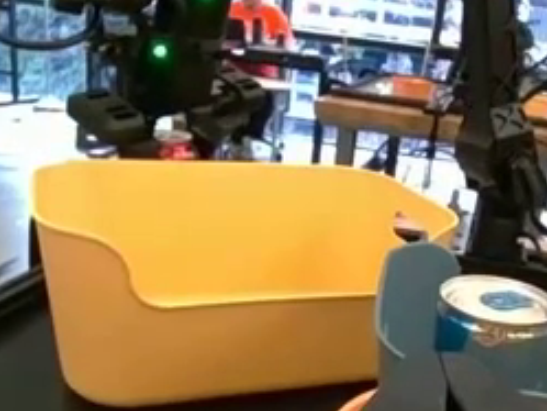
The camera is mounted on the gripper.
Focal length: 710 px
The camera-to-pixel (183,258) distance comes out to 58.4 cm.
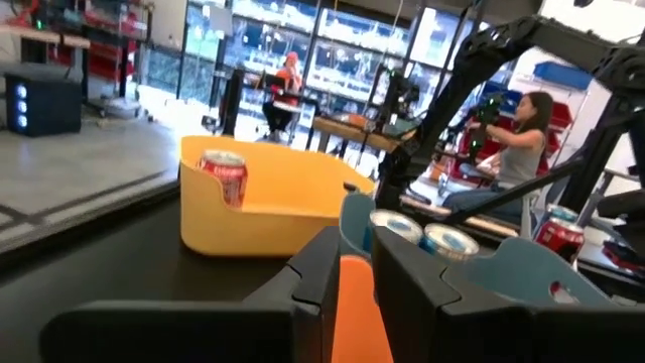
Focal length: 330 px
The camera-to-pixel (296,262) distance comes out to 7.6 cm.
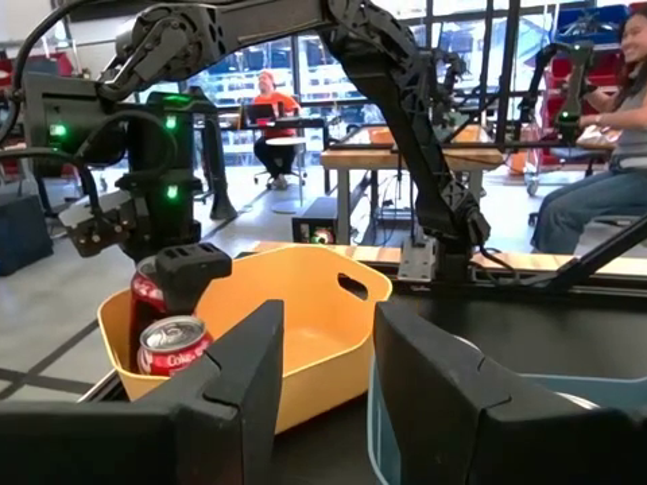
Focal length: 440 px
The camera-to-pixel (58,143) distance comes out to 30.5 cm.
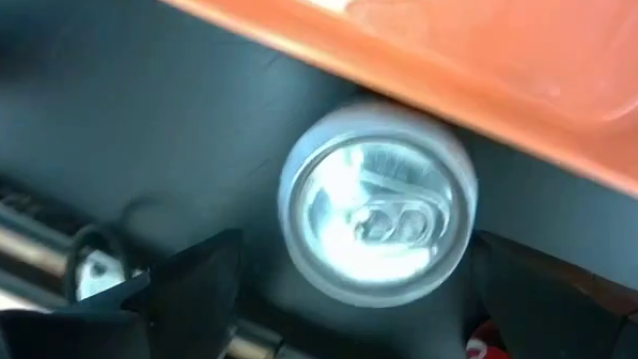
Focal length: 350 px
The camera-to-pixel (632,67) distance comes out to 18.4 cm.
